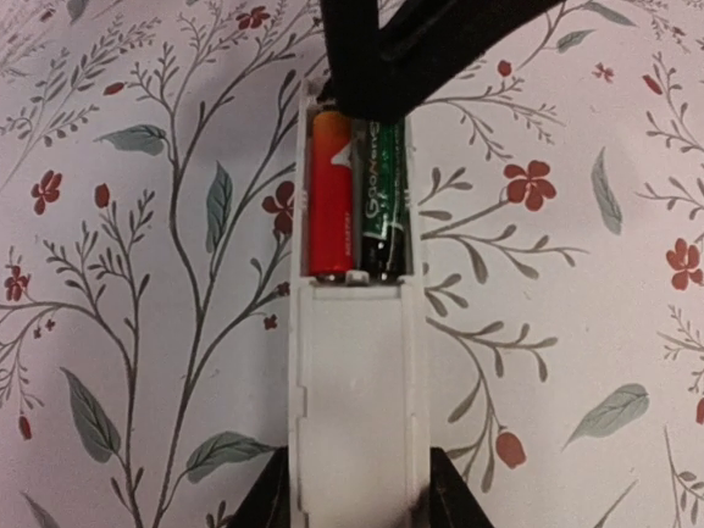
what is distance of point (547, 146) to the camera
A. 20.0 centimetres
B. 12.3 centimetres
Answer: B. 12.3 centimetres
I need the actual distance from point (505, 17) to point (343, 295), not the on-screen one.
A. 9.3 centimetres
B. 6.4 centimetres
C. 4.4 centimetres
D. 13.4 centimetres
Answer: B. 6.4 centimetres
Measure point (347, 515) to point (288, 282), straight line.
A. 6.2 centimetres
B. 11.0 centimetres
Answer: A. 6.2 centimetres
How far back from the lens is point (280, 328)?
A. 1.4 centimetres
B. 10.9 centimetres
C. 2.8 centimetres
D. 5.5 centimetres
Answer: B. 10.9 centimetres
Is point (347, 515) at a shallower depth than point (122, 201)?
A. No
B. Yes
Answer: B. Yes
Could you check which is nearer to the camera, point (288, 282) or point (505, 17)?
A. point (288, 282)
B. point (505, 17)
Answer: B. point (505, 17)
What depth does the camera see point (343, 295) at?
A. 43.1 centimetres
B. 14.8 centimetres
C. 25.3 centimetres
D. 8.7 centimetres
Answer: D. 8.7 centimetres
